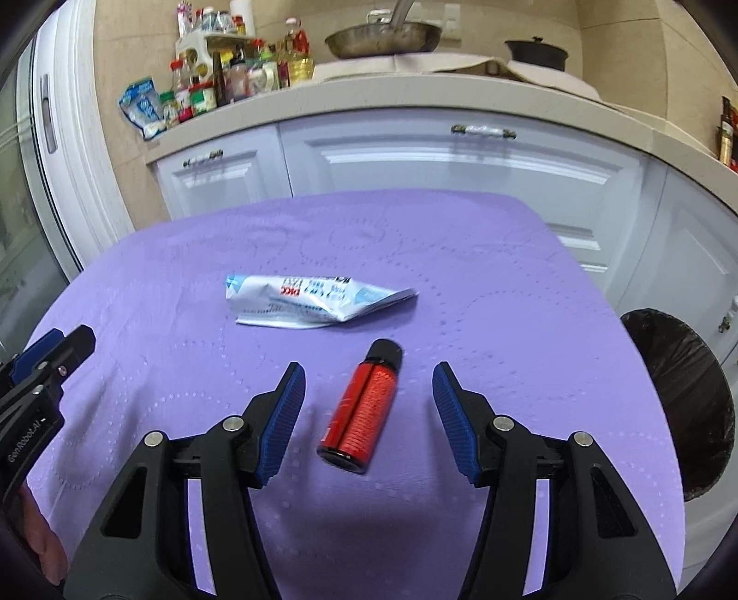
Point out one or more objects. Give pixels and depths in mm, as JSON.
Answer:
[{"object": "untouched red bottle", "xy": [364, 406], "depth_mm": 123}]

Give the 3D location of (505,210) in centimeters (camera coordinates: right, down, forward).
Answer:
(16.7, -10.8, 31.1)

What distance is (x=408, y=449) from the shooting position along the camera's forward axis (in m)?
0.124

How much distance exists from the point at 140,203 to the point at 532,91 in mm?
920

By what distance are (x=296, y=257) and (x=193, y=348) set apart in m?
0.127

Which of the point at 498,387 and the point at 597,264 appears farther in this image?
the point at 597,264

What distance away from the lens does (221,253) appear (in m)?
0.289

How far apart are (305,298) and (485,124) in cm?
45.6

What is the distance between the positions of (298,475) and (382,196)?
12.89 inches

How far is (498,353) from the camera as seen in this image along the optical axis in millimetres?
158

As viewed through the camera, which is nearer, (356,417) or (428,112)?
(356,417)

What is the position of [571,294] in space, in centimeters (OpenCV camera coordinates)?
(16.4, -0.3, 19.0)

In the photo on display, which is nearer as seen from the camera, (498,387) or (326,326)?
(498,387)

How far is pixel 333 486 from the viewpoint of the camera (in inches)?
4.39

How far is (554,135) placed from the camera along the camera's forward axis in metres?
0.382

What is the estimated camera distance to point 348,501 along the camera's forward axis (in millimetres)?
106

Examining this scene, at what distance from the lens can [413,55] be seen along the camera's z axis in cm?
44.8

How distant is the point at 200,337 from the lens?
191mm
